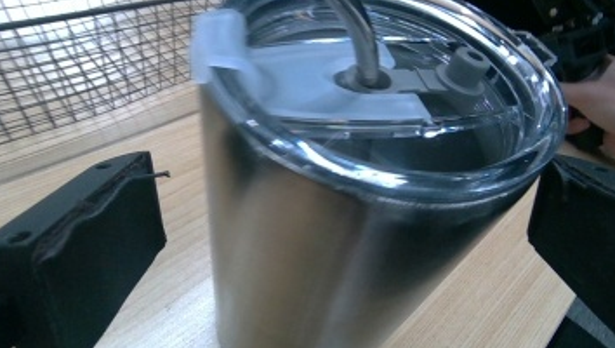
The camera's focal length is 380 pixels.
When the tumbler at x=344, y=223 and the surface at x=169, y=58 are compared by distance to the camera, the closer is the tumbler at x=344, y=223.
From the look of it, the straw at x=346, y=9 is 3.1 inches from the camera.
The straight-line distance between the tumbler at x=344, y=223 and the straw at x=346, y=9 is 1.8 inches.
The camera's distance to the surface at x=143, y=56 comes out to 13.1 inches.
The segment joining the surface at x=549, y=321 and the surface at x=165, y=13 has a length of 16.4 inches.
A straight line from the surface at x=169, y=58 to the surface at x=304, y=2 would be 10.4 inches long.
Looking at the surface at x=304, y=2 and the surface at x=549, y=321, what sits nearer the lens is the surface at x=304, y=2.
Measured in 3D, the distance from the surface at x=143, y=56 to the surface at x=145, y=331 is 9.4 inches.
